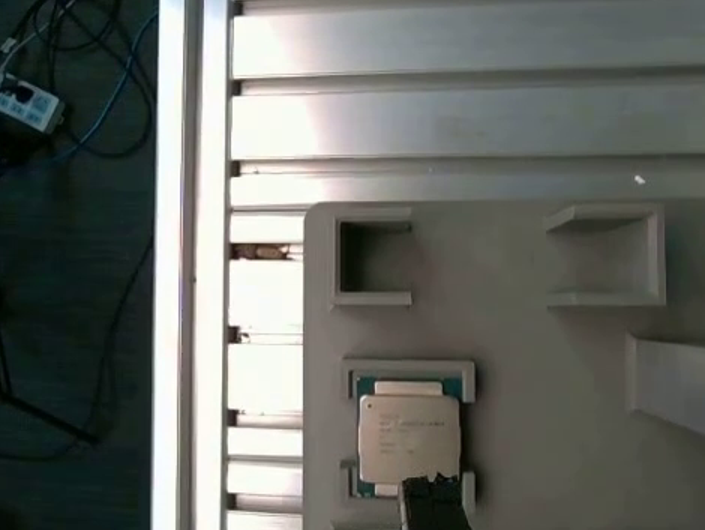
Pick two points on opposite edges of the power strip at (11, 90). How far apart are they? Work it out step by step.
Real size ≈ 7.1 cm
Edge pixels: (1, 111), (17, 79)
Size in pixels = sqrt((17 - 1)^2 + (111 - 79)^2) = 36 px
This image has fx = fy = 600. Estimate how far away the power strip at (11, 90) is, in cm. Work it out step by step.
Distance from the camera = focal length * real size / size in pixels = 600 * 7.1 / 36 = 118.3 cm
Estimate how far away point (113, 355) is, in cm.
114.0
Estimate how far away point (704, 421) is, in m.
0.20
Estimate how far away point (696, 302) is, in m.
0.25
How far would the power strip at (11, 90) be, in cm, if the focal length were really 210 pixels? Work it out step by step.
Distance from the camera = focal length * real size / size in pixels = 210 * 7.1 / 36 = 41.4 cm
